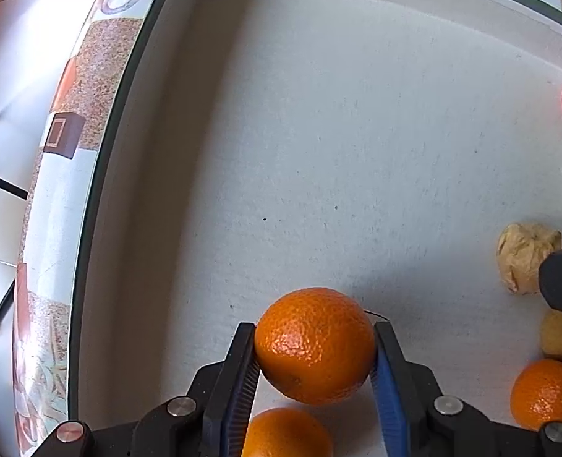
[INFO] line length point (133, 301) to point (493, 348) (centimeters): 15.2
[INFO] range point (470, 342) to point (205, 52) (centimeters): 16.7
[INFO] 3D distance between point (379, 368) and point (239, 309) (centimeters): 6.2
